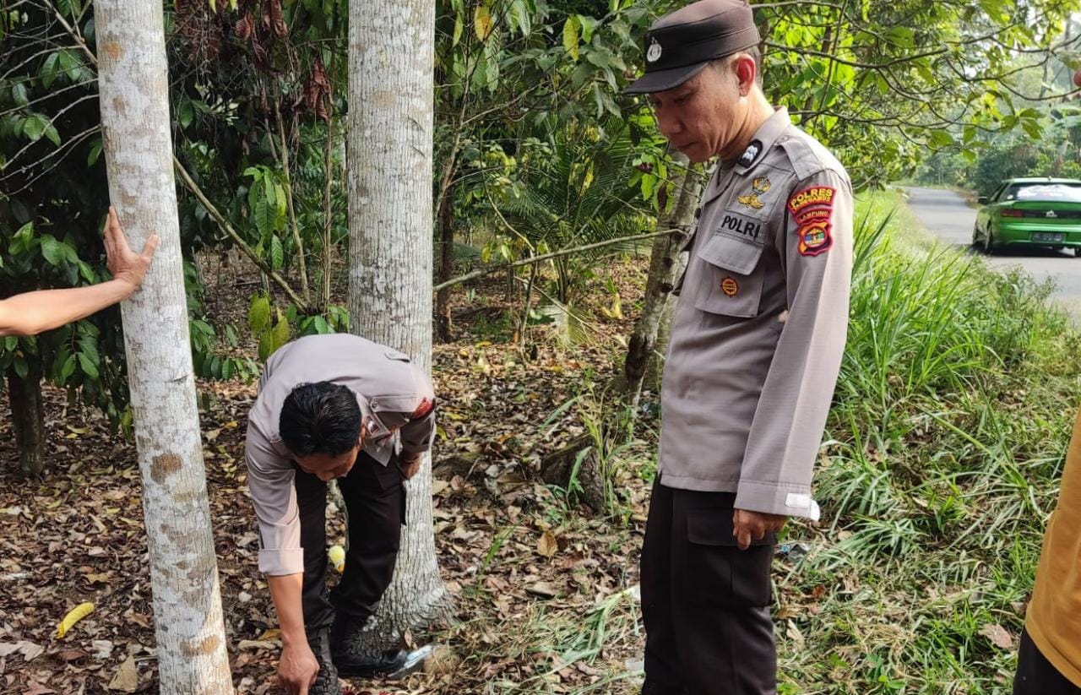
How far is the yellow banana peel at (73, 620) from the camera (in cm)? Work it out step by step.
Opposite edges: (54, 636), (94, 603)
True size: about 21.4 cm
Apparent size = sqrt((94 - 54)^2 + (636 - 603)^2) = 52 px
Focal length: about 830 px
Distance from the camera = focal length * true size / apparent size = 830 * 21.4 / 52 = 341.6 cm
